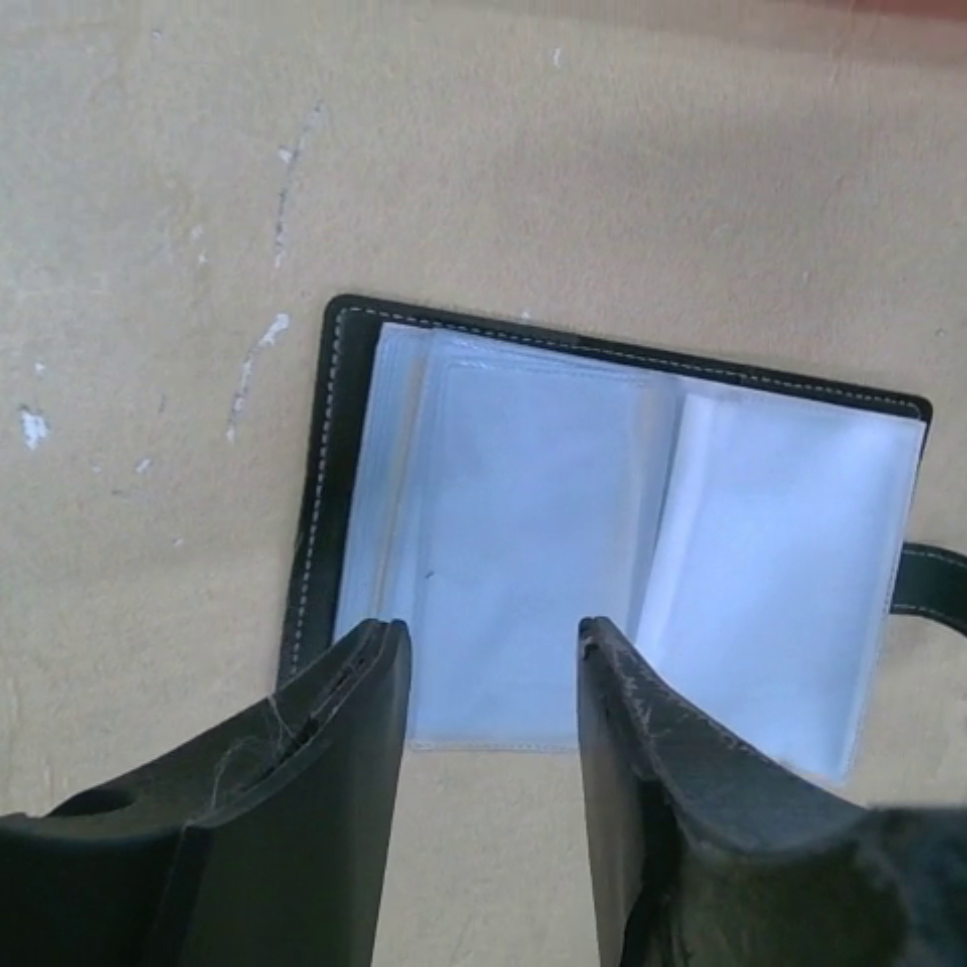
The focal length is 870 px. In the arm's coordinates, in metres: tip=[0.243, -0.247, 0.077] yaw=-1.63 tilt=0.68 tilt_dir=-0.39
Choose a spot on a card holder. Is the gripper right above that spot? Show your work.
Card holder: at (615, 544)
Spot straight below the gripper: (439, 556)
Offset right in the image ≈ 0.043 m
Offset up in the image ≈ 0.000 m
Image right, in the arm's axes = (cos(yaw), sin(yaw)) = (cos(-1.63), sin(-1.63)) = (-0.059, -0.998)
Image up, in the arm's axes = (-sin(yaw), cos(yaw)) = (0.998, -0.059)
Move = offset right × image right + offset up × image up = 0.043 × (-0.059, -0.998) + 0.000 × (0.998, -0.059) = (-0.003, -0.043) m
New position = tip + move = (0.243, -0.247) + (-0.003, -0.043) = (0.240, -0.290) m
Distance to move = √((-0.003)² + (-0.043)²) = 0.043 m
Lined up (within 0.02 m)? 0.043 ≥ 0.02, so no
